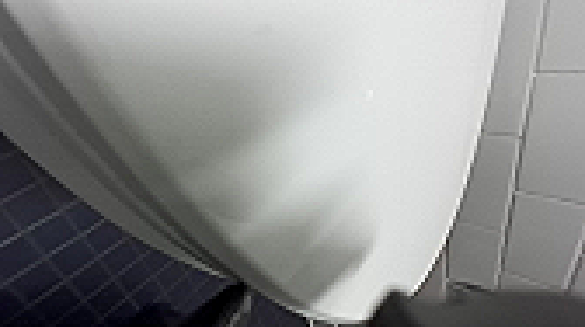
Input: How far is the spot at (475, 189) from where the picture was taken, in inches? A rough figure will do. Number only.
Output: 18
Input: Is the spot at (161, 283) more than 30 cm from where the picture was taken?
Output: Yes.
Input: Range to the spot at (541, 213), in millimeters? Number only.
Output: 415
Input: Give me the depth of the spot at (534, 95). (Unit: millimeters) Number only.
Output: 356
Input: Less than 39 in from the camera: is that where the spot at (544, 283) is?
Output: Yes.
